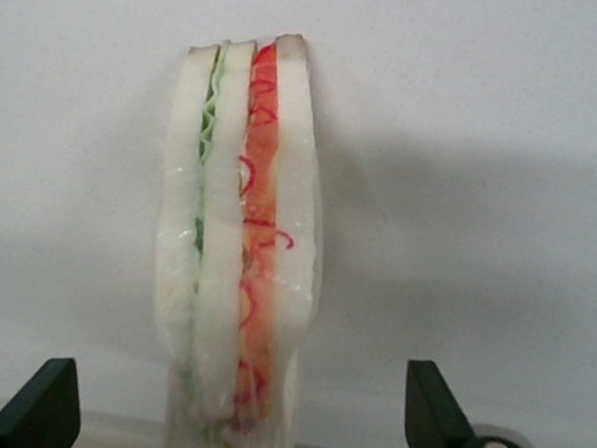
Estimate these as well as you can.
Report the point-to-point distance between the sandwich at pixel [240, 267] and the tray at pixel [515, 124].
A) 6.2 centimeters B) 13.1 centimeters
B
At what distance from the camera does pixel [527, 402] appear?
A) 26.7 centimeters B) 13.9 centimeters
A
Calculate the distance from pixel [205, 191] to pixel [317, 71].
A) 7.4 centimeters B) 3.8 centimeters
A
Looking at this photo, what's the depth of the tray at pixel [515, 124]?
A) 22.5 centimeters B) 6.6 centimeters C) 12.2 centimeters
A
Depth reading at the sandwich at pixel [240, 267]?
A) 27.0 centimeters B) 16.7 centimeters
B
